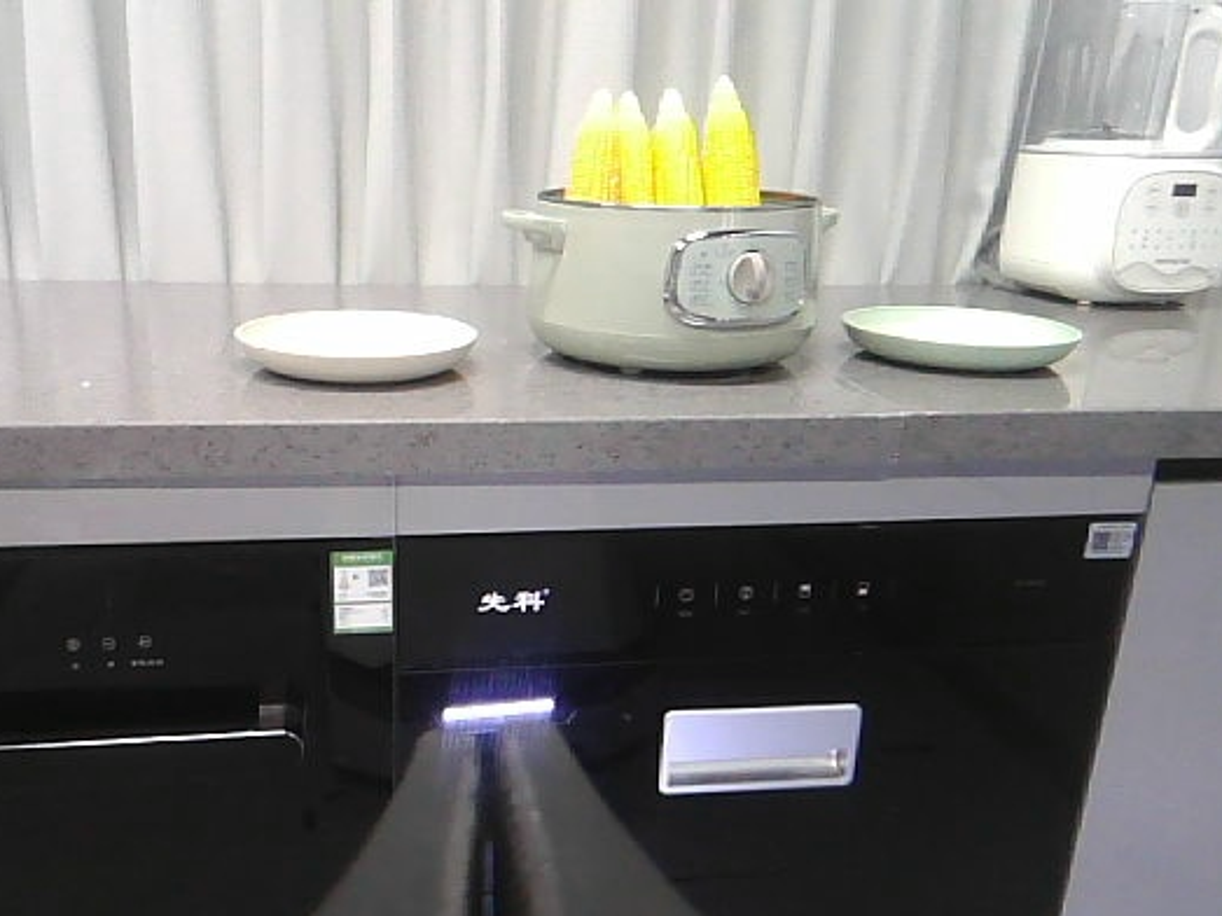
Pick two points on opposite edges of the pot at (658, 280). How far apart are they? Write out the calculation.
Actual size ≈ 22.7 cm
Edges: (530, 279), (813, 282)
Apparent size = sqrt((813 - 530)^2 + (282 - 279)^2) = 283 px
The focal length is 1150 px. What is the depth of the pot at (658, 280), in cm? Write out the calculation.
Depth = focal length * actual size / apparent size = 1150 * 22.7 / 283 = 92.2 cm
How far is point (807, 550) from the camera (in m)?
0.882
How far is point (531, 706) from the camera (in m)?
0.898
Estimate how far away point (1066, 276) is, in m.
1.325
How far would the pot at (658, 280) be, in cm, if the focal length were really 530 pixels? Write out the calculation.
Depth = focal length * actual size / apparent size = 530 * 22.7 / 283 = 42.5 cm
